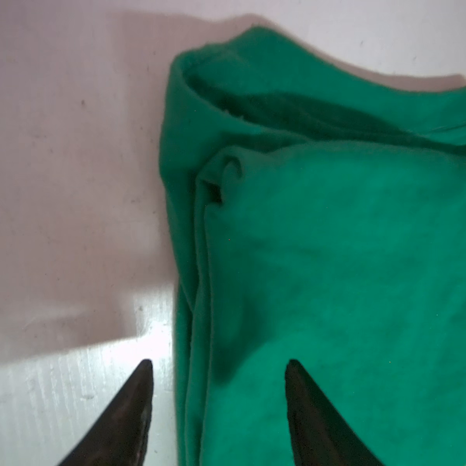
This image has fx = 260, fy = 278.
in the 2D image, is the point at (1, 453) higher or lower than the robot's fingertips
lower
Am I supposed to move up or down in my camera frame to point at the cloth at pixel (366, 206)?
up
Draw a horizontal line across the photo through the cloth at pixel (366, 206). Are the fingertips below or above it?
below
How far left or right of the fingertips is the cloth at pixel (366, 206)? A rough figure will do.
right: 6 cm
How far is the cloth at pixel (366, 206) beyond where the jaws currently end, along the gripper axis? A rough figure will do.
4 cm
